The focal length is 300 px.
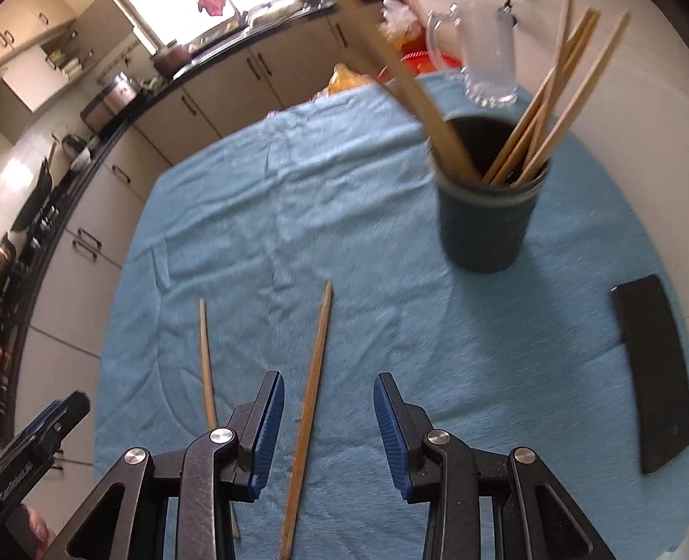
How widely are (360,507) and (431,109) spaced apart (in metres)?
0.261

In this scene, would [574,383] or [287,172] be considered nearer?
[574,383]

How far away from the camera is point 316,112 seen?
1.384 feet

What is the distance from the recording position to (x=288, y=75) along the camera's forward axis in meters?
1.116

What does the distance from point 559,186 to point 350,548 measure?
37.4 cm

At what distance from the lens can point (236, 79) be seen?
108.1cm

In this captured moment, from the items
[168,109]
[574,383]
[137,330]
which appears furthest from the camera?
[168,109]

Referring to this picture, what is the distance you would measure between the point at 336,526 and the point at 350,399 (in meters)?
0.100

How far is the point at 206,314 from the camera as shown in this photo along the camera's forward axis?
0.285m

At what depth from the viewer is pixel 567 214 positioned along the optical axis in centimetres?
22.2

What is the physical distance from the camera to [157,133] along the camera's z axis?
120.0cm

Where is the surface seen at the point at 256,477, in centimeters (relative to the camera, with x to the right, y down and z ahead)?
(-2.1, 4.9, 5.9)

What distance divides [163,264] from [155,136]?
1.375 m

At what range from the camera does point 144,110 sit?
1.066m

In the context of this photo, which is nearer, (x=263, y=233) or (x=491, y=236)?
(x=491, y=236)

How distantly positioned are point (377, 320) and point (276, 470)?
0.473 ft

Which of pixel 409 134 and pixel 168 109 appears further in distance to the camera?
pixel 168 109

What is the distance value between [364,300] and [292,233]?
113 millimetres

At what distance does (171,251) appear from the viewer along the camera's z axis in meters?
0.360

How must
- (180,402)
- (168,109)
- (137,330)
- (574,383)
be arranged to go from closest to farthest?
(574,383)
(180,402)
(137,330)
(168,109)

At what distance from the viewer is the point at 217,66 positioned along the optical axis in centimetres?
99.8

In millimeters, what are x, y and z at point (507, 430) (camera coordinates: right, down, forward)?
(114, 100, 160)

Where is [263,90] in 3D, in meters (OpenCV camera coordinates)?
(-0.364, -0.915, 1.161)
